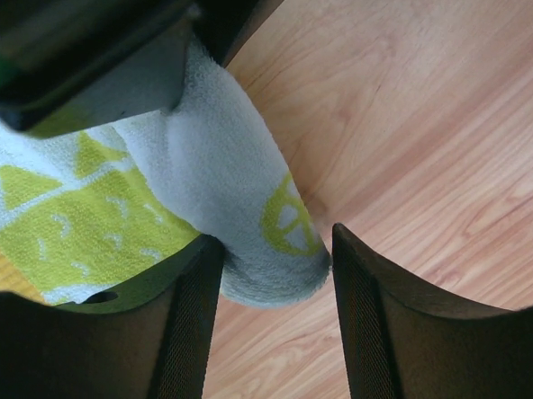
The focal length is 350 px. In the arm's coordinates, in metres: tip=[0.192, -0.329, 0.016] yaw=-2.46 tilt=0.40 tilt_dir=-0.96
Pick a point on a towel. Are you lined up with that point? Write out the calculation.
Towel: at (93, 205)
Where the gripper would land: (277, 234)
Offset right in the image ~ -0.073 m
Offset up in the image ~ 0.016 m
Image right, in the arm's axes = (cos(yaw), sin(yaw)) = (cos(-2.46), sin(-2.46)) = (-0.777, -0.630)
Image up, in the arm's axes = (-sin(yaw), cos(yaw)) = (0.630, -0.777)
Move = offset right * image right + offset up * image up = -0.073 * (-0.777, -0.630) + 0.016 * (0.630, -0.777) = (0.067, 0.034) m
Goal = tip + move = (0.192, -0.329) + (0.067, 0.034) = (0.259, -0.295) m
Distance to move = sqrt(0.067**2 + 0.034**2) = 0.075 m
Lined up (within 0.02 m)? 0.075 >= 0.02, so no
